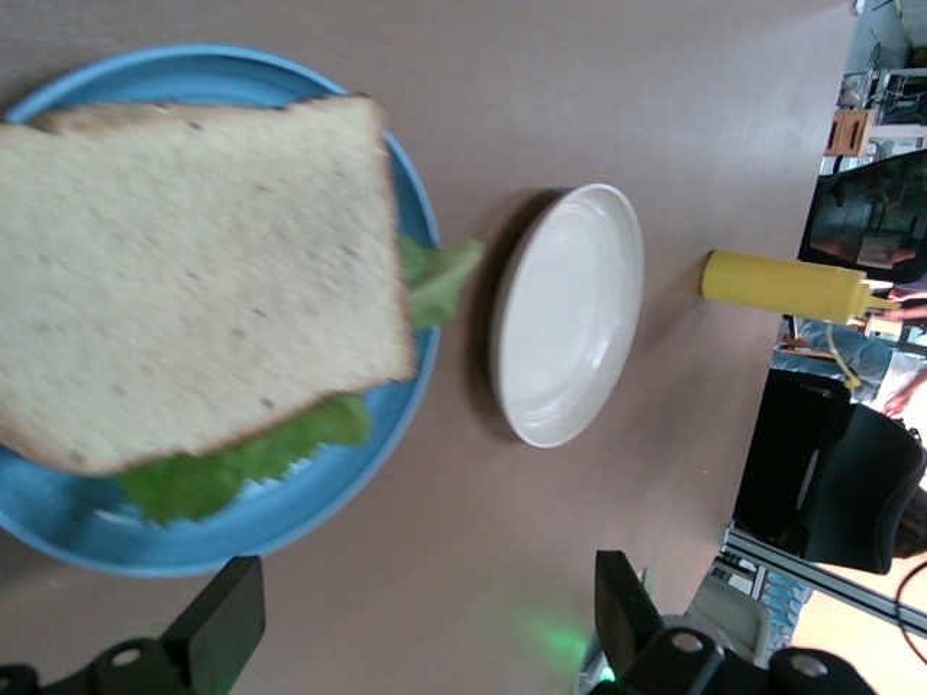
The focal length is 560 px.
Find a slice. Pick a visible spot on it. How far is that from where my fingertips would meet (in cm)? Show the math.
Where the fingertips would meet: pixel (432, 565), depth ≈ 16.4 cm
Slice: pixel (200, 283), depth ≈ 16.4 cm
Forward = object depth − fingertip depth = 16.4 − 16.4 = 0.0 cm
Right of the fingertips ≈ -6.8 cm
Down from the fingertips ≈ -8.3 cm
Straight-line distance = √(forward² + right² + down²) = √(0.0² + (-6.8)² + (-8.3)²) = 10.7 cm
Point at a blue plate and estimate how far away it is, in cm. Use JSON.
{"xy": [78, 520], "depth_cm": 19.4}
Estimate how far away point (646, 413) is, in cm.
68.5
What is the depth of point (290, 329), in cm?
18.3
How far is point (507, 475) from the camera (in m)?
0.456
